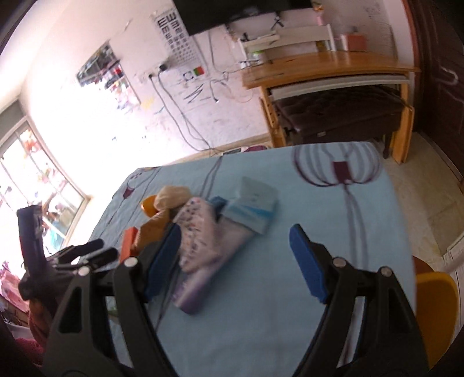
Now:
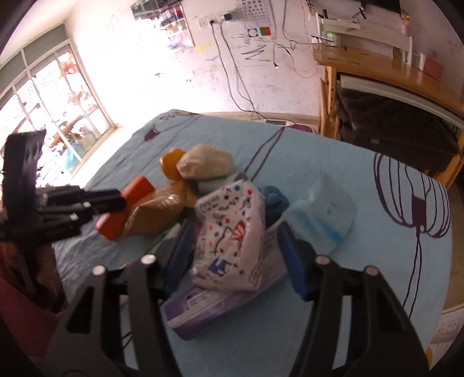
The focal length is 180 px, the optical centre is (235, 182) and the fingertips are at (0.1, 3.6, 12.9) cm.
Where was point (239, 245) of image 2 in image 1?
[199, 231]
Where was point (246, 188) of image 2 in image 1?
[196, 200]
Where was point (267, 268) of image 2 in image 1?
[225, 242]
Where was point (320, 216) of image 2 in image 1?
[248, 204]
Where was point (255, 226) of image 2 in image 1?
[206, 218]
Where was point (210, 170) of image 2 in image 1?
[176, 200]
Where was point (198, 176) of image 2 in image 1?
[169, 207]
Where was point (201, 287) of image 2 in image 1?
[189, 272]
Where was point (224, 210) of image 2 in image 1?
[190, 220]
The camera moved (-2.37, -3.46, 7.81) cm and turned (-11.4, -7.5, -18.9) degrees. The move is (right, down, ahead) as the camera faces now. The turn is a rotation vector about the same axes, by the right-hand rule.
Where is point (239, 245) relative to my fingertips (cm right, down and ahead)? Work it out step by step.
Same point in image 1: (199, 231)
Lens distortion: small
With the camera's turn undone = (199, 231) rotated by (11.4, 7.5, 18.9) degrees = (216, 184)
Parallax in y = 184 - 245 = -61 px
Pixels from centre = 184 - 182 = 2 px
Depth = (focal length * move down - pixels from centre * move ahead) / parallax = (180 * (-3.46) - 2 * 7.81) / (-61) = (-622.8 - 15.62) / (-61) = -638.42 / (-61) = 10.5 cm
Right of the camera = (x - centre x) * depth / focal length = (239 - 235) * 10.5 / 180 = 0.2 cm
Down from the camera = (y - centre y) * depth / focal length = (245 - 182) * 10.5 / 180 = 3.7 cm
From the fingertips = (right, down, depth) - fingertips = (0.2, 3.7, 10.5) - (0.1, 3.6, 12.9) = (0.1, 0.1, -2.4) cm
Would the fingertips close on that exact spot? yes
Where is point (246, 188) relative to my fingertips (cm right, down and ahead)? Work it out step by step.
Same point in image 1: (196, 200)
Lens distortion: small
With the camera's turn undone = (196, 200) rotated by (11.4, 7.5, 18.9) degrees = (222, 155)
Parallax in y = 155 - 188 = -33 px
Pixels from centre = 155 - 182 = -27 px
Depth = (focal length * move down - pixels from centre * move ahead) / parallax = (180 * (-3.46) - (-27) * 7.81) / (-33) = (-622.8 - (-210.87)) / (-33) = -411.93 / (-33) = 12.5 cm
Right of the camera = (x - centre x) * depth / focal length = (246 - 235) * 12.5 / 180 = 0.8 cm
Down from the camera = (y - centre y) * depth / focal length = (188 - 182) * 12.5 / 180 = 0.4 cm
From the fingertips = (right, down, depth) - fingertips = (0.8, 0.4, 12.5) - (0.1, 3.6, 12.9) = (0.7, -3.2, -0.4) cm
Would the fingertips close on that exact spot? no
